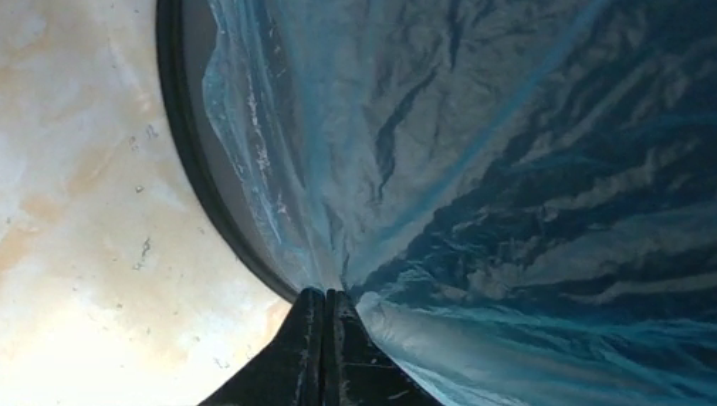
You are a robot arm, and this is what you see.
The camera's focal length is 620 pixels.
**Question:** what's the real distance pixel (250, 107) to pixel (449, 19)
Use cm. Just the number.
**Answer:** 7.4

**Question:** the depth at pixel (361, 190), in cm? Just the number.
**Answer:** 20.1

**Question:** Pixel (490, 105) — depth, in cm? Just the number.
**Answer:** 21.1

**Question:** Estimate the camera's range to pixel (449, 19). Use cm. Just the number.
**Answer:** 21.3

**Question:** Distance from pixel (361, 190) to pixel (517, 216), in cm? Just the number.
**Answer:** 5.2

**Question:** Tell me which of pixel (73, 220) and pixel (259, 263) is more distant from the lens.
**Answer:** pixel (259, 263)

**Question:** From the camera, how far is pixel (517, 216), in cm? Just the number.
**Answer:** 20.4

